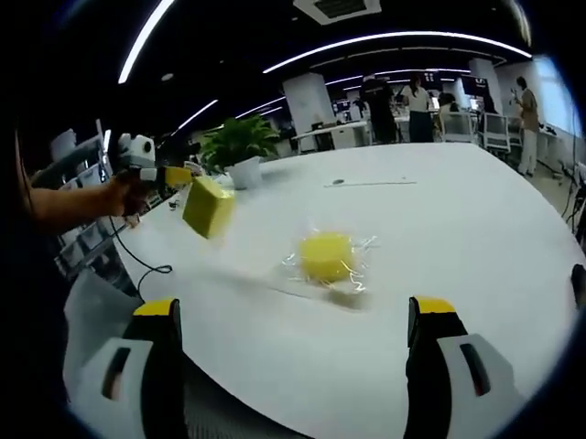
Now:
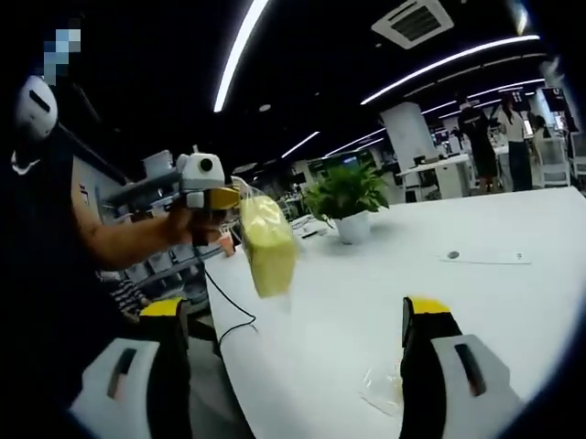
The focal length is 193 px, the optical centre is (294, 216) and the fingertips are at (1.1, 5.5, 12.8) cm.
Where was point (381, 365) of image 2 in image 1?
[278, 259]
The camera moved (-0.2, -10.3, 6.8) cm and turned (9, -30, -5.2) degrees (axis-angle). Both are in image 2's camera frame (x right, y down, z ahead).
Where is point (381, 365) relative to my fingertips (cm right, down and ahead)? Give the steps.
Match in image 1: (278, 259)
Lens distortion: too large to triangulate
Estimated depth ≈ 21.7 cm
Right of the camera ≈ 13.9 cm
Down from the camera ≈ 23.8 cm
Offset = (right, down, depth) - fingertips = (13.9, 23.8, 21.7) - (1.1, 5.5, 12.8) = (12.8, 18.3, 8.9) cm
Between the fingers? no
